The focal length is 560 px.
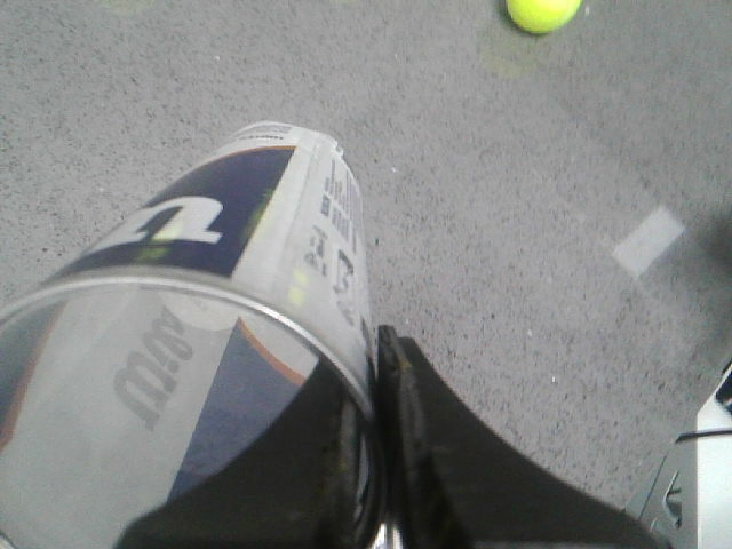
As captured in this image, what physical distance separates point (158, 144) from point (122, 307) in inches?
10.99

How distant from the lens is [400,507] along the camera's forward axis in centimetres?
8.8

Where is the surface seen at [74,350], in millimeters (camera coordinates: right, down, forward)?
(-68, 24, 132)

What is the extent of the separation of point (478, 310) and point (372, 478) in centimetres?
31.3

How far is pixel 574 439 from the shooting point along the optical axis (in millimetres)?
385

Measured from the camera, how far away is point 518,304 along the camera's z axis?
414 millimetres

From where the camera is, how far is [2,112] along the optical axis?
0.38 metres

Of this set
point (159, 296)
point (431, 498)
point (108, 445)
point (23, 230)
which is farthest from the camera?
point (23, 230)

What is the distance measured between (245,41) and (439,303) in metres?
0.26

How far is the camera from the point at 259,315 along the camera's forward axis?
3.62 inches

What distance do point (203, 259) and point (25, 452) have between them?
68mm

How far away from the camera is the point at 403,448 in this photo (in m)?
0.09

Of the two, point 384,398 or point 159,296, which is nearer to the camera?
point 384,398

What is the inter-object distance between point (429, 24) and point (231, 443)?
1.456 ft

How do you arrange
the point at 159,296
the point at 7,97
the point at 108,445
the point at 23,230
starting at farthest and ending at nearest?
the point at 7,97
the point at 23,230
the point at 159,296
the point at 108,445

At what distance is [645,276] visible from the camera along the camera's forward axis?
1.478 feet

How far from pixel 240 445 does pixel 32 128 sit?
1.092 ft

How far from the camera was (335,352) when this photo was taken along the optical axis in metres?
0.10

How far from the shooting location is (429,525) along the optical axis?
6.9cm

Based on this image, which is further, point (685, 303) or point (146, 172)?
point (685, 303)

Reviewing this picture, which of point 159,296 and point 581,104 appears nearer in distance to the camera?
point 159,296

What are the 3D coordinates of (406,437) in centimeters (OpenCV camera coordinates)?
(0.6, 2.8, 8.5)

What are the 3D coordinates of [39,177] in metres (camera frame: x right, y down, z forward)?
(-0.214, -0.046, 0.369)
